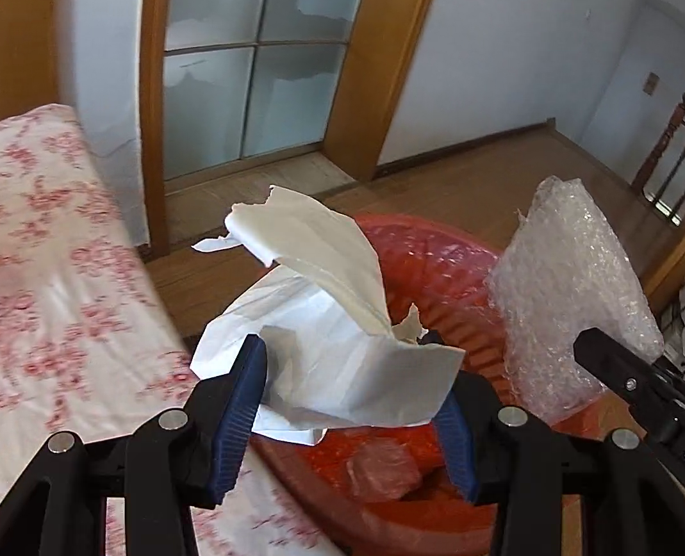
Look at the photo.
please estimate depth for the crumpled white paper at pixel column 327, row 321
10.4 cm
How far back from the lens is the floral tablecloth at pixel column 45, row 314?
19.4 cm
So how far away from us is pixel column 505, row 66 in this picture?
193.9 cm
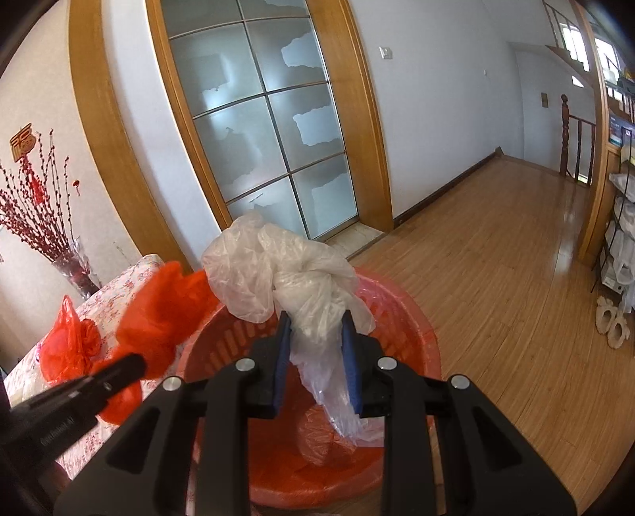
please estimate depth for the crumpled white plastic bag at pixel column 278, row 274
12.4 cm
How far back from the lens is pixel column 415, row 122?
142.7 cm
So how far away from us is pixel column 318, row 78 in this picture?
122.4 cm
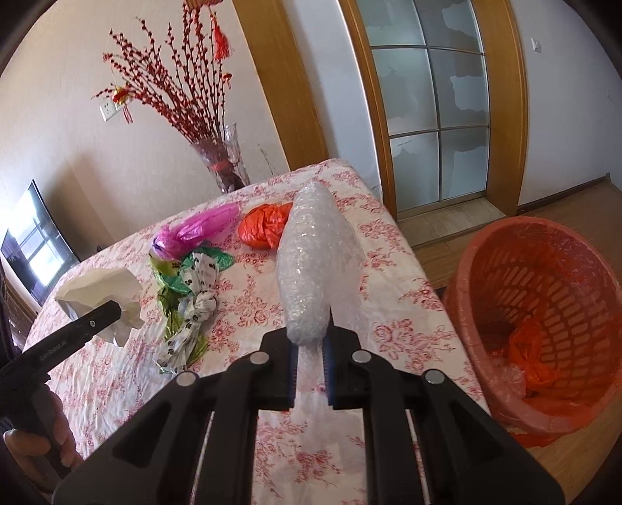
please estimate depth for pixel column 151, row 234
49.1 cm
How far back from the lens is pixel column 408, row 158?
123.2 cm
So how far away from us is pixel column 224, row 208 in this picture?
36.7 cm
